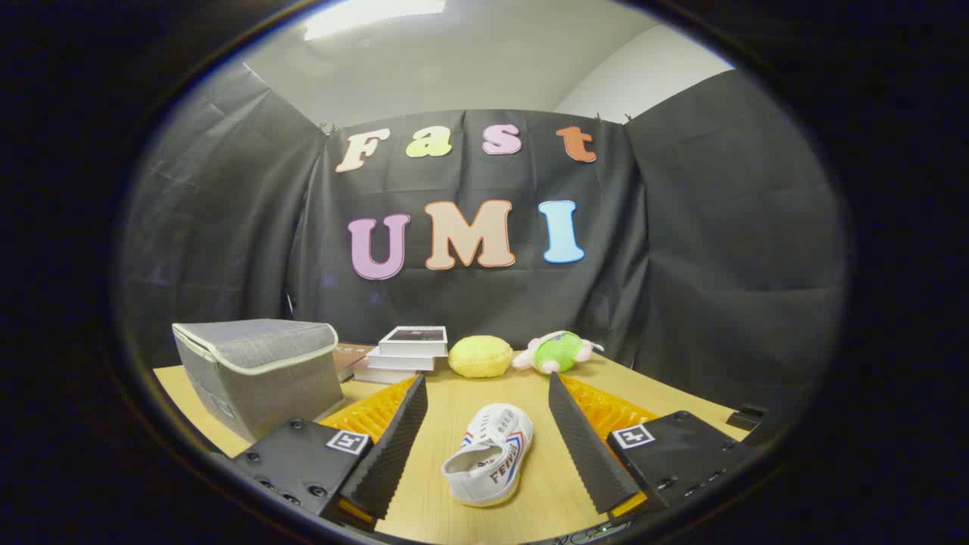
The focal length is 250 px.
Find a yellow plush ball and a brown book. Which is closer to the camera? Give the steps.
Yellow plush ball: at (479, 356), depth ~ 60.8 cm
Brown book: at (348, 353), depth ~ 67.4 cm
Depths: 60.8 < 67.4
Closer to the camera: yellow plush ball
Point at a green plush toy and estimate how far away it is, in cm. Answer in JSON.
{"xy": [560, 349], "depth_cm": 59.4}
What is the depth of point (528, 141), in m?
1.130
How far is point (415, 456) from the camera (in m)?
0.270
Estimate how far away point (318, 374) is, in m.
0.331
